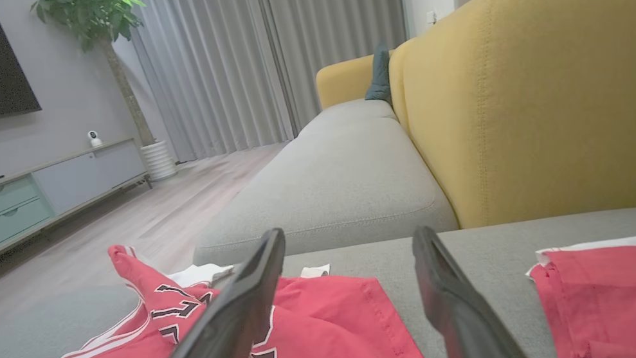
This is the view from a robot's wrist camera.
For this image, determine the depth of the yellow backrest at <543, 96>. 42 cm from the camera.
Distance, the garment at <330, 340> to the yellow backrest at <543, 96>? I get 43 cm.
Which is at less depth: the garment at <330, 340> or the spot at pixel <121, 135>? The garment at <330, 340>, it seems.
